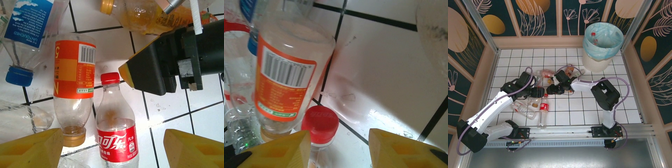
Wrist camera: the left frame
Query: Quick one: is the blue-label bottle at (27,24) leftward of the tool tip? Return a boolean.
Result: true
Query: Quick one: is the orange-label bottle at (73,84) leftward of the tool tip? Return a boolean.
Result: true
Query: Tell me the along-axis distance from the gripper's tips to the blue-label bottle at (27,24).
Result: Estimated 11.4 cm.
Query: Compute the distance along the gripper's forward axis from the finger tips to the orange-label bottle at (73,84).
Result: It's 9.2 cm.
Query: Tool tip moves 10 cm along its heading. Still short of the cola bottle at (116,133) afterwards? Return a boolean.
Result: false
